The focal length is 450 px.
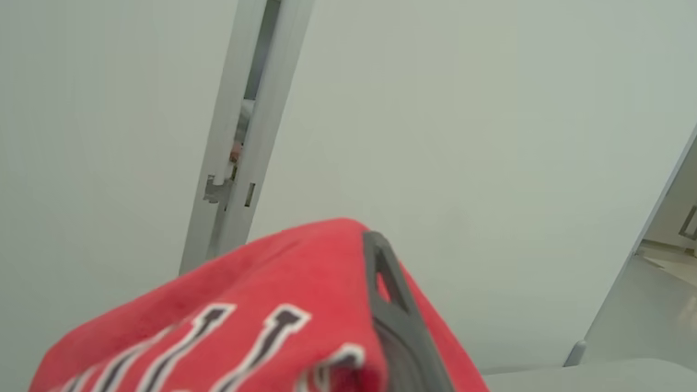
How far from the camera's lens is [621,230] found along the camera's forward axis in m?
1.007

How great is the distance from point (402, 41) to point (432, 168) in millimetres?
205

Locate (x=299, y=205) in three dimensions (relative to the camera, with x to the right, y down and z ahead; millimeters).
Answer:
(-70, 15, 651)

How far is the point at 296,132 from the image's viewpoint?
610 mm

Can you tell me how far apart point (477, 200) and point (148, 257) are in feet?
1.744

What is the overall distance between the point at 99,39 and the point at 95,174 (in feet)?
0.502

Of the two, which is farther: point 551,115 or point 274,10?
point 551,115

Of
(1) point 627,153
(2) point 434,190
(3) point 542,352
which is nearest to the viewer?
(2) point 434,190

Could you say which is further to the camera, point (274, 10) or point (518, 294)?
point (518, 294)

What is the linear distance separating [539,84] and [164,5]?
0.578m

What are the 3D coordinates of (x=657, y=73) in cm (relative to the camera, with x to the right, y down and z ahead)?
(59.6, -23.7, 86.9)

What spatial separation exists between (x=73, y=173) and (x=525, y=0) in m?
0.662

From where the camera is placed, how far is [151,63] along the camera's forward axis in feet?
1.664

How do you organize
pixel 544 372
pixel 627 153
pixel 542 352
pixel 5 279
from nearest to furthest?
1. pixel 5 279
2. pixel 544 372
3. pixel 627 153
4. pixel 542 352

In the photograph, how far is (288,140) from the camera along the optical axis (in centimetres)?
61.0

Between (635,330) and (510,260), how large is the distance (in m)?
1.522

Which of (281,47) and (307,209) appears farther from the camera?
(307,209)

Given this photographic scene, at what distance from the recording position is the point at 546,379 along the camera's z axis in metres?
0.613

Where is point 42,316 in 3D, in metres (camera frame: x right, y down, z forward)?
(-0.383, 0.151, 0.546)

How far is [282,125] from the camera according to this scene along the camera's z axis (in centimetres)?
59.9

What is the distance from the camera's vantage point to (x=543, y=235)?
89.9 centimetres

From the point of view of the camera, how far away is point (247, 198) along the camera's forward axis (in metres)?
0.618

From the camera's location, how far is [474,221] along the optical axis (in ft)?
2.634
